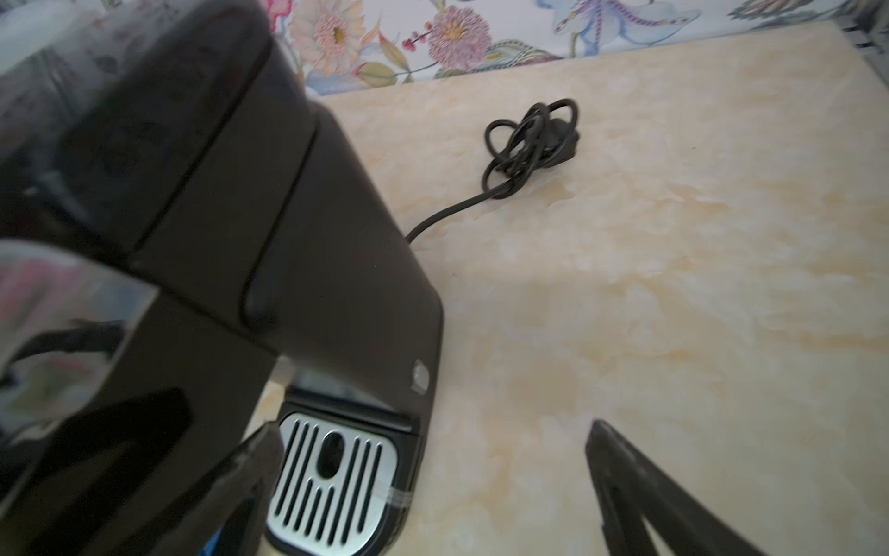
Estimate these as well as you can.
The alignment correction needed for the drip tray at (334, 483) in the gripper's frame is 2.9 in left and 5.7 in down.
